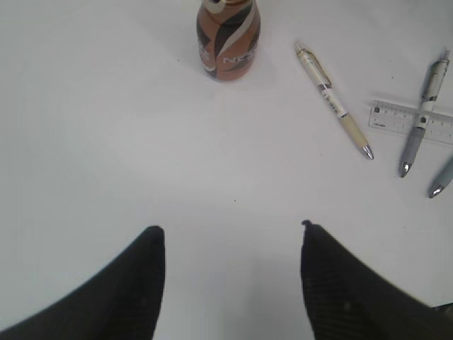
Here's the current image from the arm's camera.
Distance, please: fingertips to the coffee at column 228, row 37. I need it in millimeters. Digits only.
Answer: 208
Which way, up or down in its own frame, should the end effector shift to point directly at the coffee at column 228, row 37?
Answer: up
